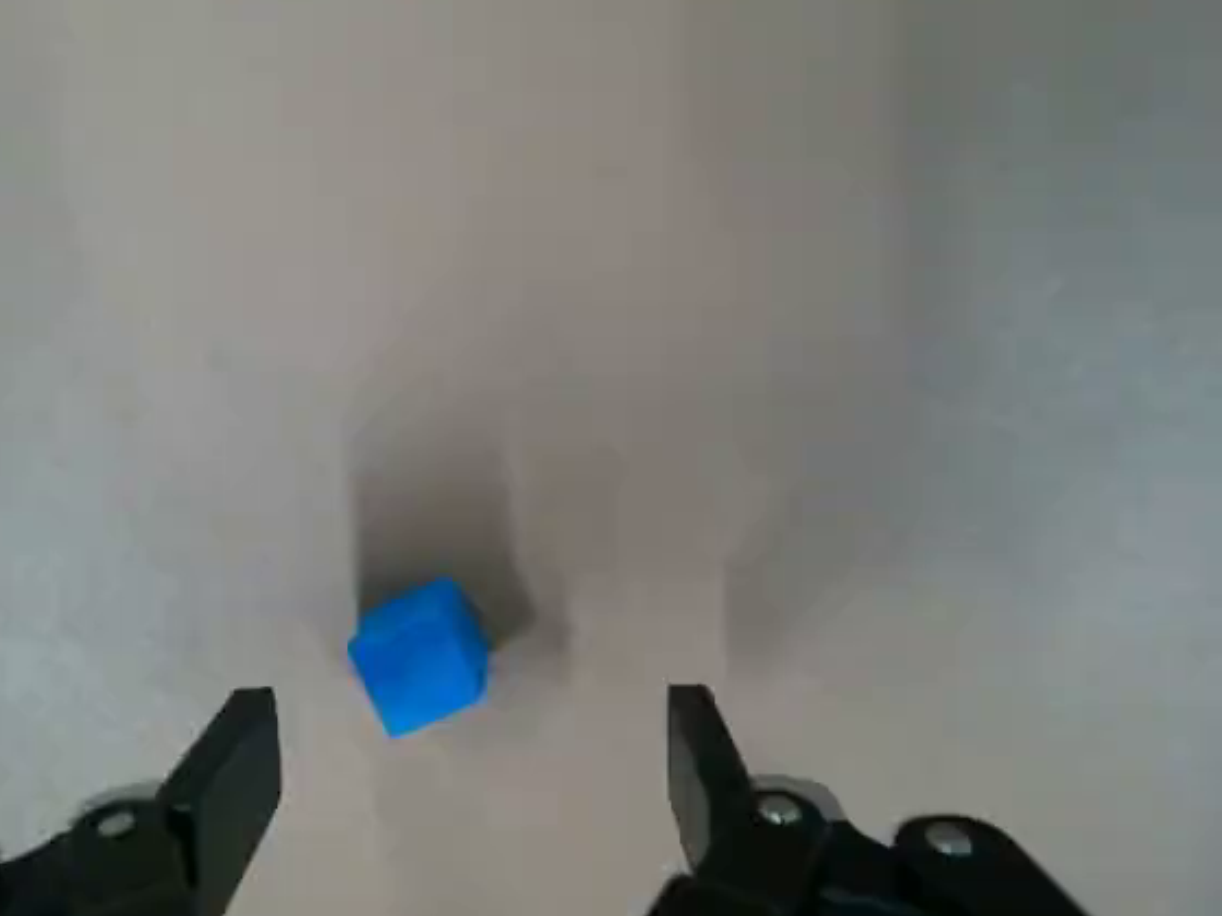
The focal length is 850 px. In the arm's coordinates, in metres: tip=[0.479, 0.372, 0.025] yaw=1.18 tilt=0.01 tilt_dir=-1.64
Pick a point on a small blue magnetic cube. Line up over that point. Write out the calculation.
Small blue magnetic cube: pixel (418, 656)
Spot straight below the gripper: (479, 701)
Offset right in the image ≈ -0.011 m
Offset up in the image ≈ 0.009 m
Image right, in the arm's axes = (cos(yaw), sin(yaw)) = (cos(1.18), sin(1.18)) = (0.381, 0.925)
Image up, in the arm's axes = (-sin(yaw), cos(yaw)) = (-0.925, 0.381)
Move = offset right × image right + offset up × image up = -0.011 × (0.381, 0.925) + 0.009 × (-0.925, 0.381) = (-0.013, -0.007) m
Target = tip + move = (0.479, 0.372) + (-0.013, -0.007) = (0.466, 0.365) m
Distance to move = √((-0.013)² + (-0.007)²) = 0.015 m
Lined up to begin with (within 0.02 m)? 0.015 < 0.02, so yes
